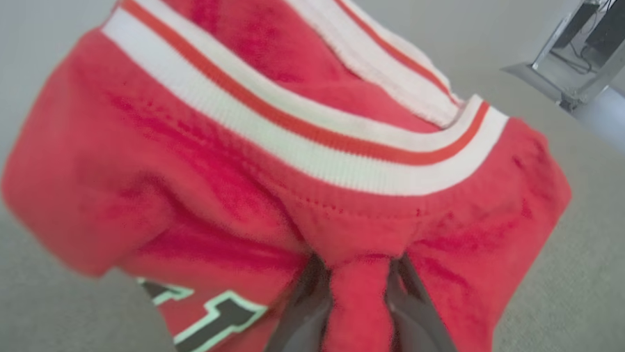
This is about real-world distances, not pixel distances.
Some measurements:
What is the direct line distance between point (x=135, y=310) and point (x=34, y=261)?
7.6 centimeters
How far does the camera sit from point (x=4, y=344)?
19.9 centimeters
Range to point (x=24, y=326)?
20.6 centimeters
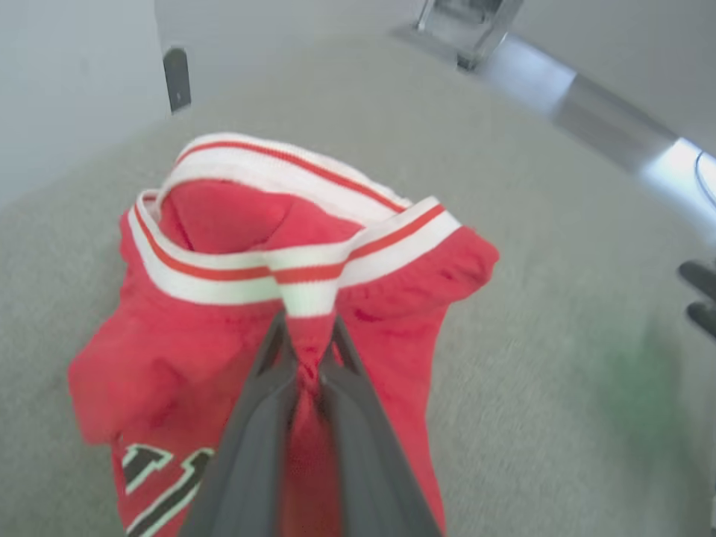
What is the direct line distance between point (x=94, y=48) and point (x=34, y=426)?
34.1 centimeters
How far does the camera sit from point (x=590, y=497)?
22.3 centimeters
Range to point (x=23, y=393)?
15.4 centimeters
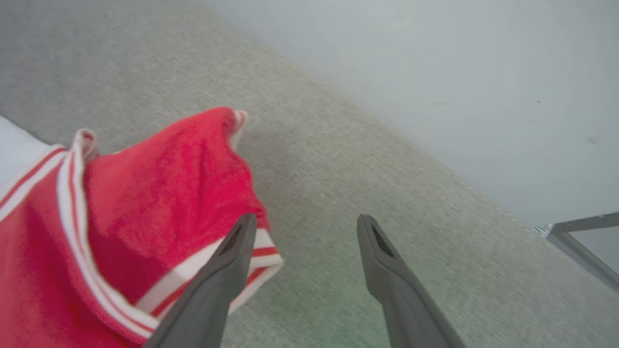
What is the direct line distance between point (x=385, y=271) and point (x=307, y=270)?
8.0 centimeters
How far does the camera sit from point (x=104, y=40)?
20.0 centimeters
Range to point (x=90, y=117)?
17.4 centimeters
